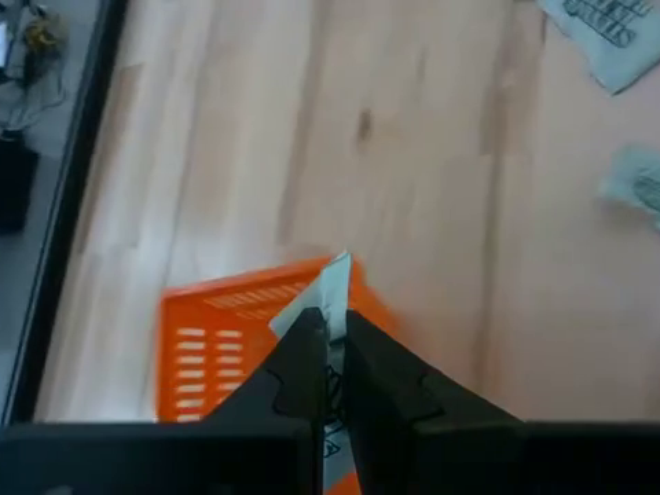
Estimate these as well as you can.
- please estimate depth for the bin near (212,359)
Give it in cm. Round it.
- I'd say 23 cm.
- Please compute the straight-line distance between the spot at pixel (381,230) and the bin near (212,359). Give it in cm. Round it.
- Around 11 cm, point to point.
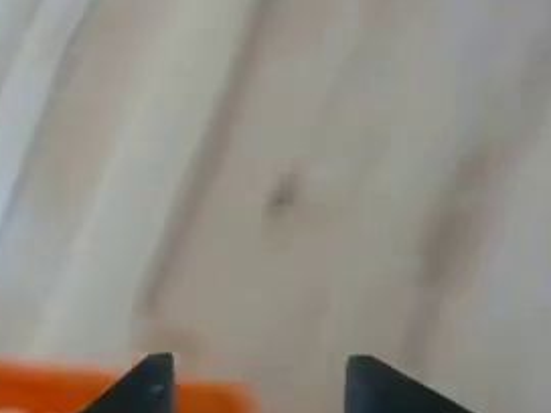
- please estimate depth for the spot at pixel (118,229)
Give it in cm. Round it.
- I'd say 30 cm.
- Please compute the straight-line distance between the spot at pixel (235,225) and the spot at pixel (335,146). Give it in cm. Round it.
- Around 5 cm, point to point.
